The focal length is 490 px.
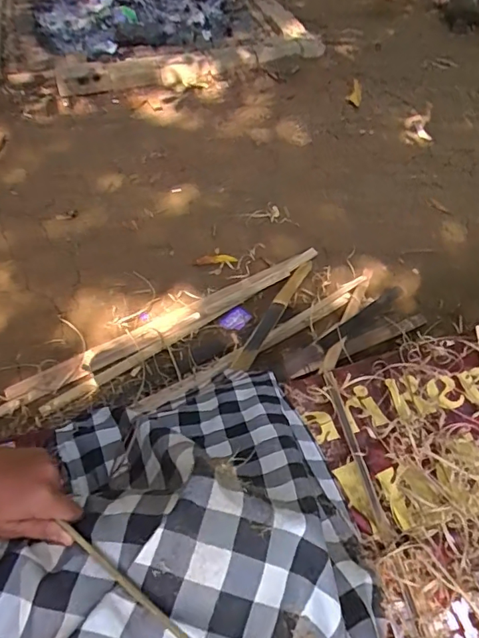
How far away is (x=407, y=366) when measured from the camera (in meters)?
0.750

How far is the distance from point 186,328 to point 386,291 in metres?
0.569

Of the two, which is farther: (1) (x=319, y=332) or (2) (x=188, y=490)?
(1) (x=319, y=332)

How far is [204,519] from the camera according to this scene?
41.3 cm

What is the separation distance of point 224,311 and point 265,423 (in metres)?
0.747

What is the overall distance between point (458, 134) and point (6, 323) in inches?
65.37

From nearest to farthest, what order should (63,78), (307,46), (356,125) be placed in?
(356,125)
(307,46)
(63,78)

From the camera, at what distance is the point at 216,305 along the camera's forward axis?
1.354 m

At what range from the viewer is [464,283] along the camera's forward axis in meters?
1.419

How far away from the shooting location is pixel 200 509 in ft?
1.376

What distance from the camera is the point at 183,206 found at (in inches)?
64.52

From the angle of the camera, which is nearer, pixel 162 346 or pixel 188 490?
pixel 188 490

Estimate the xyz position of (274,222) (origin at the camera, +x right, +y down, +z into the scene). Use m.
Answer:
(0.111, -0.311, 1.558)

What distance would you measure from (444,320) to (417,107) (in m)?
0.921

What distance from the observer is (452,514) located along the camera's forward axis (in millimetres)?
601

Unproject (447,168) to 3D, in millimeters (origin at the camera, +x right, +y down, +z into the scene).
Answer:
(709, -514, 1663)

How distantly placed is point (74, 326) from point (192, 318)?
34.3cm

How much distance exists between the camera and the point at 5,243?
5.263ft

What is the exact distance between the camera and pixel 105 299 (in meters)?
1.401

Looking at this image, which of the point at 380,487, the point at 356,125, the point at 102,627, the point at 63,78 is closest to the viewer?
the point at 102,627

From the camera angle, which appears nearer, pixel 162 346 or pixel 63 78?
pixel 162 346

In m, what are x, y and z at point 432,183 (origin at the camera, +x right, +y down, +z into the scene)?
(0.645, -0.454, 1.634)

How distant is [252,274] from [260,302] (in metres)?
0.094
